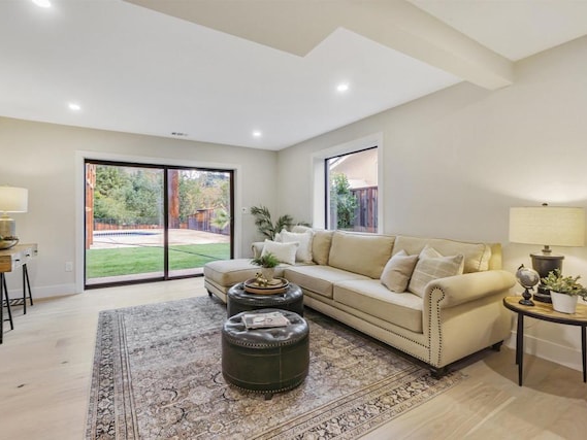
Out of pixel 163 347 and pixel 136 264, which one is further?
pixel 136 264

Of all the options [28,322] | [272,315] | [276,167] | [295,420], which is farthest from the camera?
[276,167]

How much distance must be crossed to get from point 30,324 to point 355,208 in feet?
14.0

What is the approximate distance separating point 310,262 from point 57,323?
3.02 meters

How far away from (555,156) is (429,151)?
1.07 metres

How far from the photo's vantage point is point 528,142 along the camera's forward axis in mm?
2540

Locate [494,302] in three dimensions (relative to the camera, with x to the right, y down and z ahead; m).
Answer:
(1.63, 0.67, 2.43)

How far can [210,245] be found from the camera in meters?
5.45

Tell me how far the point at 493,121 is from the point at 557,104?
0.44 meters

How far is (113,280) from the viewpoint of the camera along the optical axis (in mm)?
4551

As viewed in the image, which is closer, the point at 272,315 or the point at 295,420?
the point at 295,420

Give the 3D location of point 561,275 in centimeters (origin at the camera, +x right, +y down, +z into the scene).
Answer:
(191, 40, 217)

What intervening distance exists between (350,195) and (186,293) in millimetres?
2901

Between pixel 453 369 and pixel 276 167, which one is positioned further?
pixel 276 167

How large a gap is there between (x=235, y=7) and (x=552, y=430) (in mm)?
2840

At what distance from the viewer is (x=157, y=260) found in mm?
4889

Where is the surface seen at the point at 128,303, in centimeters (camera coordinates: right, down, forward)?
(-216, 109, 365)

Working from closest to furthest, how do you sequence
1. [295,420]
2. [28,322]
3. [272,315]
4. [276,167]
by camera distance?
1. [295,420]
2. [272,315]
3. [28,322]
4. [276,167]

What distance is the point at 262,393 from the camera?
6.05ft

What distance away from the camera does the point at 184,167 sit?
5.07 meters

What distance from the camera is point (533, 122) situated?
251 cm

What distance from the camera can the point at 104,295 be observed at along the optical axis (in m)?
4.01

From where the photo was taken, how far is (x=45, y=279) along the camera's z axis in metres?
3.87
